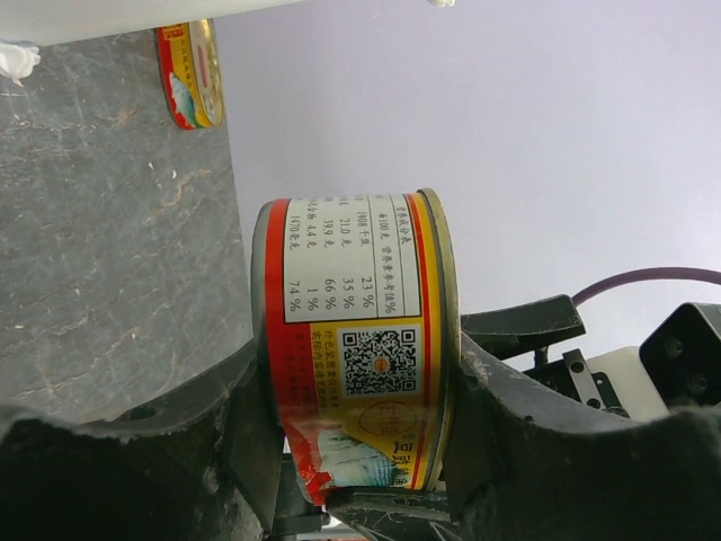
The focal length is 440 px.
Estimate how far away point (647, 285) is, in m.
0.704
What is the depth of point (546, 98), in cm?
68.7
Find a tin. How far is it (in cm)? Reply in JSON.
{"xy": [356, 329], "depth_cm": 9.9}
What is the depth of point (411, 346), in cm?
10.0
